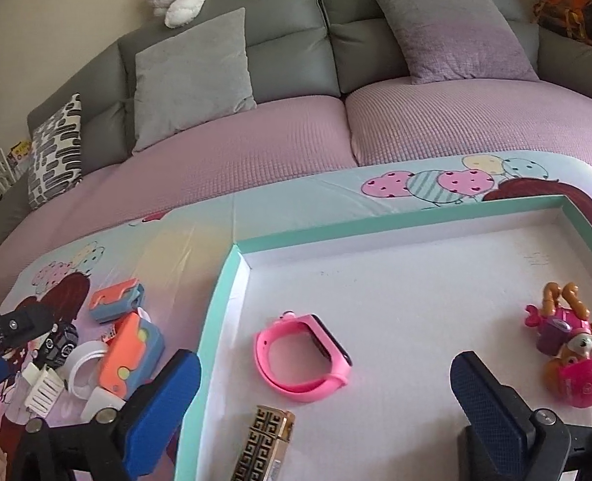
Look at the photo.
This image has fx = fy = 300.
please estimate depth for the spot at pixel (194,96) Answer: 743 mm
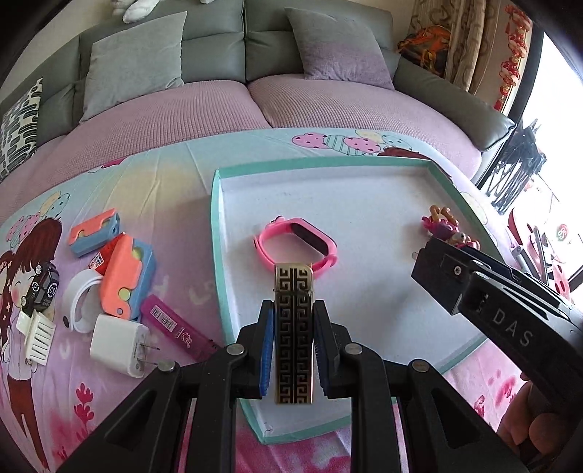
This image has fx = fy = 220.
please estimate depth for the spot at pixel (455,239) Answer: 181 mm
